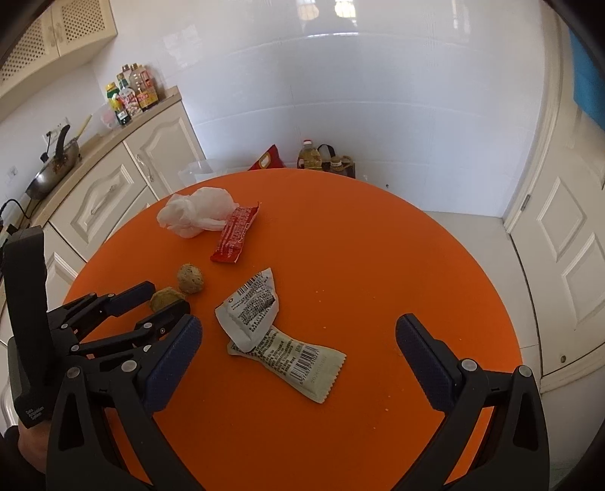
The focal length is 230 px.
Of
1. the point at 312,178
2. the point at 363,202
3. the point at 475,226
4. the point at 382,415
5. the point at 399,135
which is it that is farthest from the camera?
the point at 475,226

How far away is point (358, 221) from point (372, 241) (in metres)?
0.027

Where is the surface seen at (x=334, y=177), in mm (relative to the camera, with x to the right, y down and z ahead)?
(45, -84, 260)

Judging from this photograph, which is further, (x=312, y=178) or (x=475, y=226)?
(x=475, y=226)

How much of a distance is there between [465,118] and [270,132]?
0.853 metres

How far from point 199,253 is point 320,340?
14.5 centimetres

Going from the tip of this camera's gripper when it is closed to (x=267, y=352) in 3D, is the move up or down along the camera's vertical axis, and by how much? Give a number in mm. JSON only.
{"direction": "down", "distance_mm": 30}

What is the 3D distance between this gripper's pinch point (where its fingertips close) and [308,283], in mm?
50

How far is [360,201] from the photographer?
8.93 inches

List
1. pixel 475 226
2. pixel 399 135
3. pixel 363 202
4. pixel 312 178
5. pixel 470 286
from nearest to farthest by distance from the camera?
pixel 470 286
pixel 363 202
pixel 312 178
pixel 399 135
pixel 475 226

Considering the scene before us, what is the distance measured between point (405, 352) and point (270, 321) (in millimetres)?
92

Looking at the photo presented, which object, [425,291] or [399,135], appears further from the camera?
[399,135]

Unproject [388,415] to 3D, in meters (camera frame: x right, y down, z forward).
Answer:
(0.055, 0.099, 0.106)

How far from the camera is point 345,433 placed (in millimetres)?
104

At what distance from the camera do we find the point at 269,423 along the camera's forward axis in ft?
0.375

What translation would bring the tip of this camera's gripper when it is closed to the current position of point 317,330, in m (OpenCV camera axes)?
(0.014, 0.018, 0.022)

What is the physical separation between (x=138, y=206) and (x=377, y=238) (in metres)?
0.864

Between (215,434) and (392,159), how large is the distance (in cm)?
106.7

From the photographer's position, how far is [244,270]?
19.4cm

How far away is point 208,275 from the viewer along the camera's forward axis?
0.647ft

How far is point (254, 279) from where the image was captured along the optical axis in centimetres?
17.1

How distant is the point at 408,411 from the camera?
0.104 m

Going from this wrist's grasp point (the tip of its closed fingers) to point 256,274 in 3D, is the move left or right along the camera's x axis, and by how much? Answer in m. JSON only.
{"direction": "left", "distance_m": 0.031}

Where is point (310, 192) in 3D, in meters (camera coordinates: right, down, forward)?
(0.016, -0.062, 0.247)

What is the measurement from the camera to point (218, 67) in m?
0.695

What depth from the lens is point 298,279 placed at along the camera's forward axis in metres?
0.181
